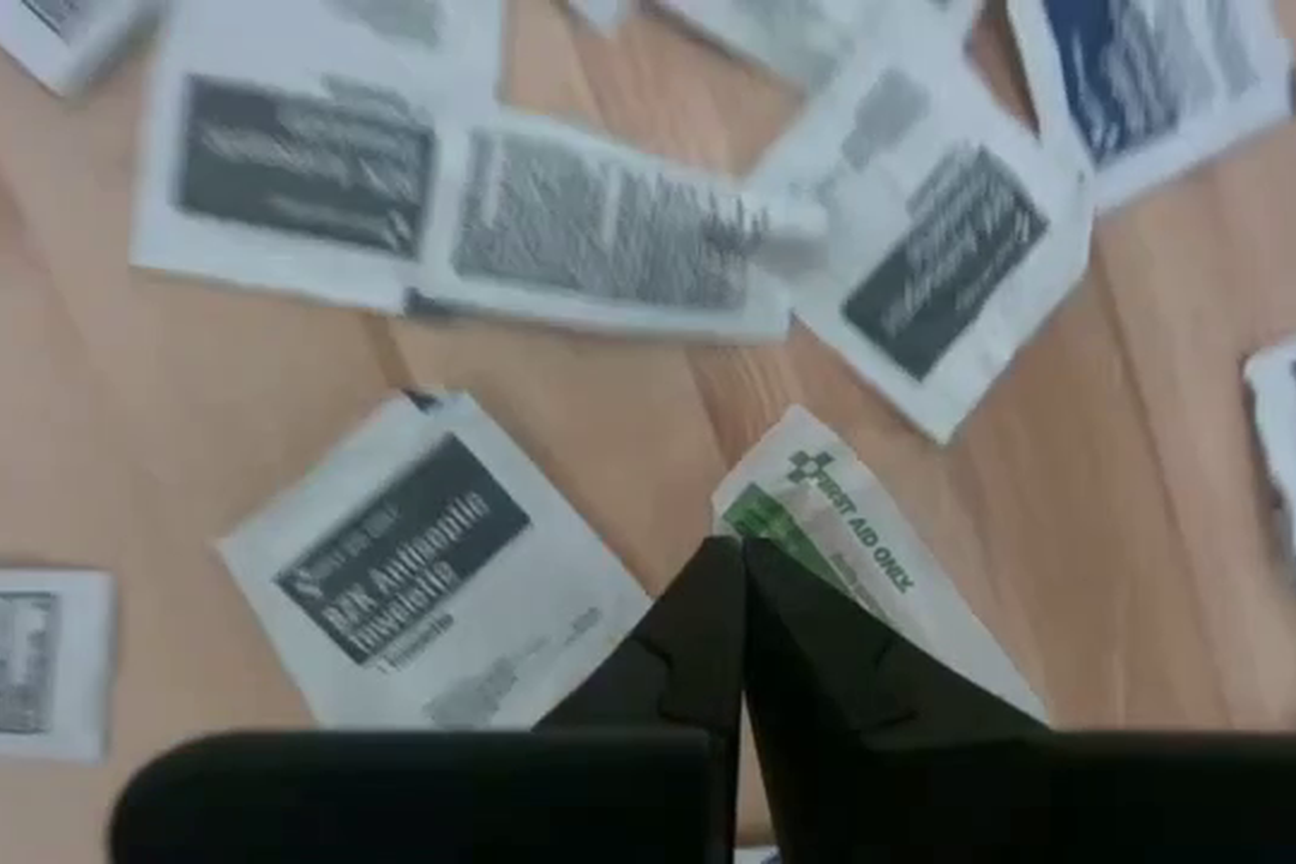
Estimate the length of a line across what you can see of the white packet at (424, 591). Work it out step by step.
Real size: about 5.2 cm
Opposite edges: (303, 695), (550, 486)
Size in pixels = sqrt((550 - 303)^2 + (695 - 486)^2) = 324 px
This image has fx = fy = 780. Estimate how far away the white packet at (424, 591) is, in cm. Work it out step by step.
Distance from the camera = focal length * real size / size in pixels = 780 * 5.2 / 324 = 12.5 cm
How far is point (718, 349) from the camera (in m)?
0.131
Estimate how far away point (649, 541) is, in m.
0.133
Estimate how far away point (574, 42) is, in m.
0.123
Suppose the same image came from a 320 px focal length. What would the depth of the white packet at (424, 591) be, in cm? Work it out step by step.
Distance from the camera = focal length * real size / size in pixels = 320 * 5.2 / 324 = 5.1 cm
